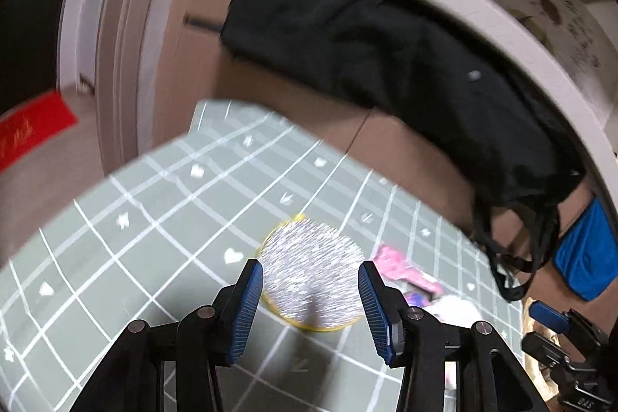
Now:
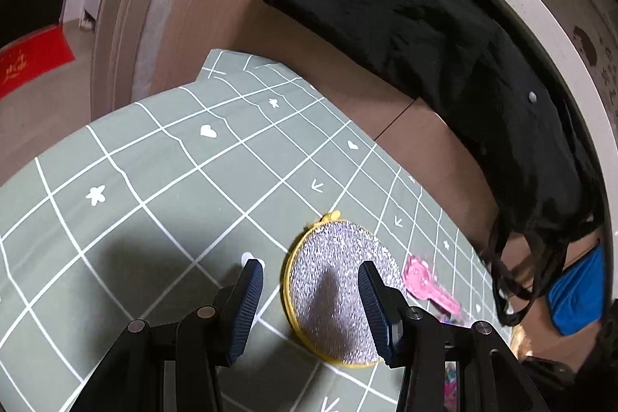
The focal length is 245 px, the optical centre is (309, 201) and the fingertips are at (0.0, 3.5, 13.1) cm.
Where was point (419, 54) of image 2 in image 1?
[362, 69]
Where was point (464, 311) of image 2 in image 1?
[451, 289]
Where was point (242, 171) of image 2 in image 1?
[226, 193]
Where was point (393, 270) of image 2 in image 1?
[359, 258]
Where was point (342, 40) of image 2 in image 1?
[297, 75]
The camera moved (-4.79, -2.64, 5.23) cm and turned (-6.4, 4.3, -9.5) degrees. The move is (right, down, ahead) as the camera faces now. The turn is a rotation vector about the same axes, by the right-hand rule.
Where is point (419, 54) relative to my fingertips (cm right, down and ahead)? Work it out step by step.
Match in image 1: (362, 69)
Lens distortion: too large to triangulate
Estimated depth ≈ 23.2 cm
Right of the camera ≈ 13.2 cm
Down from the camera ≈ -17.6 cm
From the fingertips = (right, down, depth) − fingertips = (13.2, -17.6, 23.2) − (0.0, 3.5, 13.1) = (13.2, -21.1, 10.1) cm
Between the fingers? no
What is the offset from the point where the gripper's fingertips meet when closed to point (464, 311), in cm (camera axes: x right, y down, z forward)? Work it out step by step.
Match in image 1: (451, 289)
Lens distortion: too large to triangulate
Estimated depth ≈ 24.2 cm
Right of the camera ≈ 19.8 cm
Down from the camera ≈ 14.0 cm
From the fingertips = (right, down, depth) − fingertips = (19.8, 14.0, 24.2) − (0.0, 3.5, 13.1) = (19.8, 10.5, 11.1) cm
Between the fingers? no
